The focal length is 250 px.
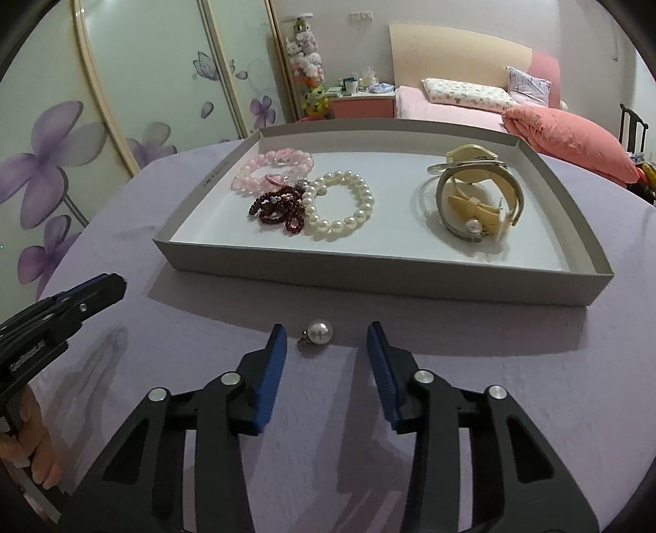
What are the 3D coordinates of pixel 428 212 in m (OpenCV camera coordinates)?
(0.079, -0.042, 0.185)

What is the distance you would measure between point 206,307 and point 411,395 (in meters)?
0.142

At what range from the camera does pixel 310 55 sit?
4.615 ft

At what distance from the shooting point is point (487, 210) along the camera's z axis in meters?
0.149

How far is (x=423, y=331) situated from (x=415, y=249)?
0.060m

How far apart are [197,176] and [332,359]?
0.320 m

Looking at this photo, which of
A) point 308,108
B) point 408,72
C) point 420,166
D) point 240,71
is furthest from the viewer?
point 308,108

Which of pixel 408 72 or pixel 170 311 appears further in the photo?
pixel 408 72

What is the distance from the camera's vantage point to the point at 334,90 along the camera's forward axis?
62.84 inches

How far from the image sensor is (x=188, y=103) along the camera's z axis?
0.901m

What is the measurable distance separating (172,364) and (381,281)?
141 millimetres

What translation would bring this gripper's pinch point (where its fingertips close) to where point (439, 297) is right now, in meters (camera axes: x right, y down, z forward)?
(0.063, -0.019, 0.006)

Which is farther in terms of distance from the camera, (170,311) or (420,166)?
(420,166)

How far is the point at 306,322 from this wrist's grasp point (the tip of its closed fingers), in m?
0.019

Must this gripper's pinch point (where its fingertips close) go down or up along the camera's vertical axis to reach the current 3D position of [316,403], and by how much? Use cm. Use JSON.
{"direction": "down", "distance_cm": 3.0}

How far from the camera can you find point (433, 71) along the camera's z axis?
137.9 cm

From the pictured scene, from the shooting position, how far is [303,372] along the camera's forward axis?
0.403 feet

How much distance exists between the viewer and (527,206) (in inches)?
6.89

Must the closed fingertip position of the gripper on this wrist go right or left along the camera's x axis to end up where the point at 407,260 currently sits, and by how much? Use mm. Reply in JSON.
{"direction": "right", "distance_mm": 36}

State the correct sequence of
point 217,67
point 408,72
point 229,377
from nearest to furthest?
1. point 229,377
2. point 217,67
3. point 408,72

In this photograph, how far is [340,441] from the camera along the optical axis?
9.7 centimetres

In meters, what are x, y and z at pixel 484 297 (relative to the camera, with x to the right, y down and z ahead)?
(0.089, 0.018, 0.124)

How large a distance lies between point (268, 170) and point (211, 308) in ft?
0.566

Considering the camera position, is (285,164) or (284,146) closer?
(285,164)

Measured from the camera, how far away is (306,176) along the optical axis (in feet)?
0.802

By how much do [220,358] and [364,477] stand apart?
0.335ft

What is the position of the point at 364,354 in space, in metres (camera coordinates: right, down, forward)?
(0.019, 0.046, 0.124)
